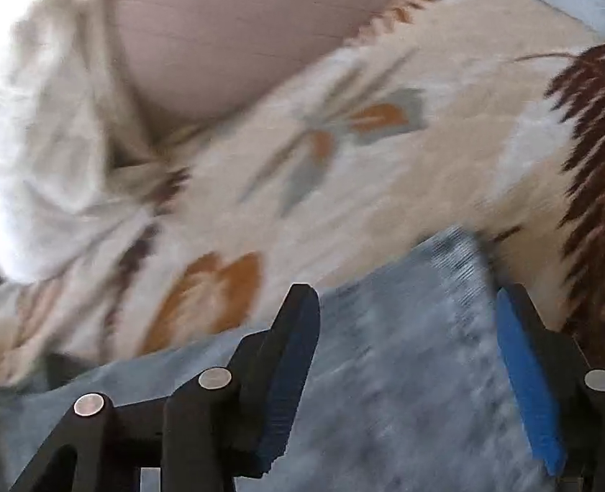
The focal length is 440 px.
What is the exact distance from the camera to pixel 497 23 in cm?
27.4

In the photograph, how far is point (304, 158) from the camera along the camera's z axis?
32.8 cm

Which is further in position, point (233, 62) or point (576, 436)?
point (233, 62)

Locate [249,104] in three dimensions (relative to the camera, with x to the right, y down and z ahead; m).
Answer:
(-0.060, -0.147, 0.454)

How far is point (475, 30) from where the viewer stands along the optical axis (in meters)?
0.285

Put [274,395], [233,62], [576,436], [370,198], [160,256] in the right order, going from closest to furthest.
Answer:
[576,436] < [274,395] < [370,198] < [160,256] < [233,62]

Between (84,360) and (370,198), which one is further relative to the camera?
(84,360)

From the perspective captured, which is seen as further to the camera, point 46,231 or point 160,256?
point 46,231

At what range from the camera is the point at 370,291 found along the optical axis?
0.701 ft

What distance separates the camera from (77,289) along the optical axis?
47.9 cm

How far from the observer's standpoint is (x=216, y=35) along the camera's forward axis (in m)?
0.420

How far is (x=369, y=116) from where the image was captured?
12.08 inches

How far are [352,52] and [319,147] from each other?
0.124 meters

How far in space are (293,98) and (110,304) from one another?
0.266 m

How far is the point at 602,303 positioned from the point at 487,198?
0.084 metres

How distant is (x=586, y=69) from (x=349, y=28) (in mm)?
254

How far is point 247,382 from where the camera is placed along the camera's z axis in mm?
84

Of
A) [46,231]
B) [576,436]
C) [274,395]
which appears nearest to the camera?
[576,436]

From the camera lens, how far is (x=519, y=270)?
0.184m

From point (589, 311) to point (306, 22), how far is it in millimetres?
369

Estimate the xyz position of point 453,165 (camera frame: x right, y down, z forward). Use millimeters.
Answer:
(85, -45, 236)

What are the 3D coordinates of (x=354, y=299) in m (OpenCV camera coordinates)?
(0.025, 0.027, 0.218)

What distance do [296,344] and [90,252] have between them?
480 millimetres
